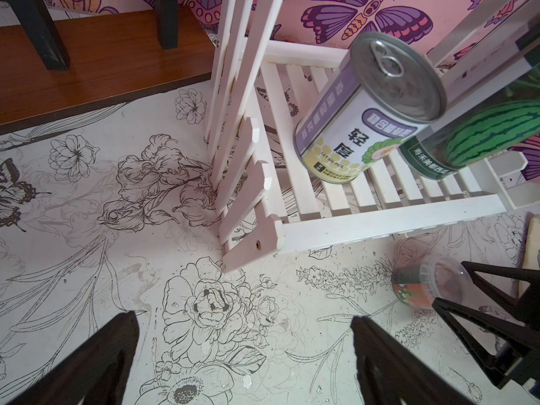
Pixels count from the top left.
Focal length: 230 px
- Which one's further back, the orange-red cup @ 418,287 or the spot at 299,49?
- Depth comparison of the orange-red cup @ 418,287 and the spot at 299,49: the farther is the orange-red cup @ 418,287.
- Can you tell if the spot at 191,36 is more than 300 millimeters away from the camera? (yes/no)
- yes
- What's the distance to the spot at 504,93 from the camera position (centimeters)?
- Relative to the camera, the spot at 504,93 sits at a depth of 19.0 centimeters.
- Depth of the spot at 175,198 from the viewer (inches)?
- The spot at 175,198 has a depth from the camera of 11.5 inches.
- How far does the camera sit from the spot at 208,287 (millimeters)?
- From the viewpoint of this photo, the spot at 208,287 is 271 millimeters away.
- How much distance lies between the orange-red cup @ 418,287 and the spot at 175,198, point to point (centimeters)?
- Going straight from the orange-red cup @ 418,287 to the spot at 175,198 covers 34.1 centimeters.
